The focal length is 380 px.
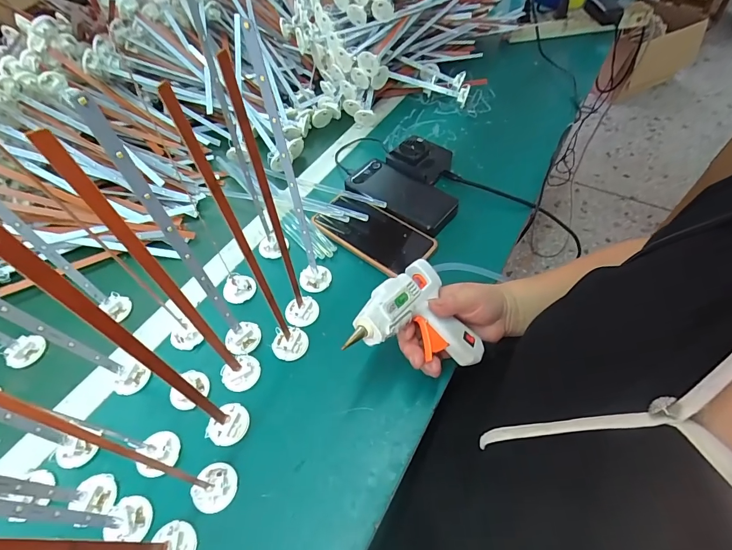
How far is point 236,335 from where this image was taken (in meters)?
0.42

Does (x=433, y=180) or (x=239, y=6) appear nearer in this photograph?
(x=433, y=180)

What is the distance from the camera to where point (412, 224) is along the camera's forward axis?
0.50 m

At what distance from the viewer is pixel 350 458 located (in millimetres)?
354

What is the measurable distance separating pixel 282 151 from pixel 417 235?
0.23 meters

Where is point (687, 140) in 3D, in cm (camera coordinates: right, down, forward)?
(134.6, -56.3, 156.7)

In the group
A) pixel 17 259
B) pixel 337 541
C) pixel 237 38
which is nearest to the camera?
pixel 17 259

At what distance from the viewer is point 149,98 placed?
2.069 feet

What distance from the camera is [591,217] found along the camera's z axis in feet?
4.62

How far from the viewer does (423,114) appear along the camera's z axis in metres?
0.67

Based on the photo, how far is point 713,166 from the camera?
0.99 metres

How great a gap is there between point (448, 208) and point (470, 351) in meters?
0.22

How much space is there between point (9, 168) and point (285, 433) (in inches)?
20.58

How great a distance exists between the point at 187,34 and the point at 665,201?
1.59 meters

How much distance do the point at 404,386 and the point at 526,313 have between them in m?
0.15

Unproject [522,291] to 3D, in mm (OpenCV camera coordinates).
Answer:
(169, 18, 406)

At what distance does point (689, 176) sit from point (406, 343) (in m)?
1.70

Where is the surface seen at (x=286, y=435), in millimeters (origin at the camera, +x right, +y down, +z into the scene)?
(-77, 156, 368)

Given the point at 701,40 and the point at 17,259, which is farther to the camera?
the point at 701,40

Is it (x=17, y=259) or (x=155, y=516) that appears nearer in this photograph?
(x=17, y=259)

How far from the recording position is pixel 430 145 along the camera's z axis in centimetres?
57.6

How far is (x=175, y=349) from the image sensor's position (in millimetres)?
424

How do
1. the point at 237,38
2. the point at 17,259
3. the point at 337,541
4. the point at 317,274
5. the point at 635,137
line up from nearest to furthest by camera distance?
the point at 17,259 < the point at 337,541 < the point at 317,274 < the point at 237,38 < the point at 635,137
